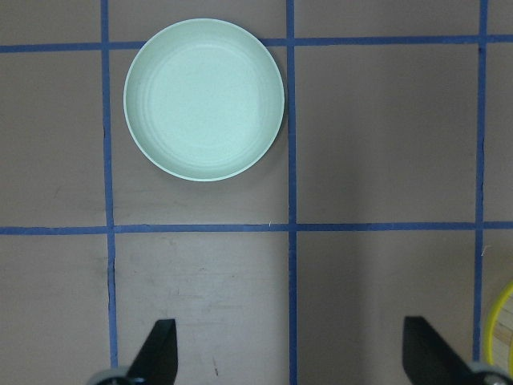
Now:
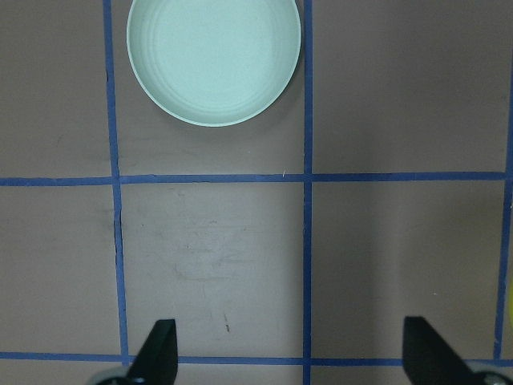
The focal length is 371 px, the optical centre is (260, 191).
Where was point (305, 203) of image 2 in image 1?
[290, 251]
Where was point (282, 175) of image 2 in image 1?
[268, 225]
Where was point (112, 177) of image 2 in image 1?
[107, 227]
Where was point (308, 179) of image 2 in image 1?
[292, 228]
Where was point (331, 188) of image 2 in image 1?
[314, 237]
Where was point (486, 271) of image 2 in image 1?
[461, 315]
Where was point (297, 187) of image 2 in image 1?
[283, 236]
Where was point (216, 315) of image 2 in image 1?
[205, 360]
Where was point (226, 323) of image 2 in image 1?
[215, 367]
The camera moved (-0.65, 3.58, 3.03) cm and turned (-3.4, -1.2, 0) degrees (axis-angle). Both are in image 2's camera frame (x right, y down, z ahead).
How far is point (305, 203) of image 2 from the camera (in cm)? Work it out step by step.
Same point in image 1: (290, 251)
Lens distortion: small
Without the rotation = (290, 251) rotated by (3.4, 1.2, 0) degrees = (298, 229)
Shift in y = 229 - 203 = 26 px
Pixels from centre = 229 - 191 = 38 px
Depth = (focal length · move down - pixels from centre · move ahead) / shift = (371 · 3.58 - 38 · 3.03) / 26 = (1328.18 - 115.14) / 26 = 1213.04 / 26 = 46.7 cm
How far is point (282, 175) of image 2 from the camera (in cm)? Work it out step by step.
Same point in image 1: (268, 225)
Lens distortion: small
Without the rotation = (268, 225) rotated by (3.4, 1.2, 0) degrees = (276, 203)
Shift in y = 203 - 175 = 28 px
Pixels from centre = 203 - 191 = 12 px
Depth = (focal length · move down - pixels from centre · move ahead) / shift = (371 · 3.58 - 12 · 3.03) / 28 = (1328.18 - 36.36) / 28 = 1291.82 / 28 = 46.1 cm
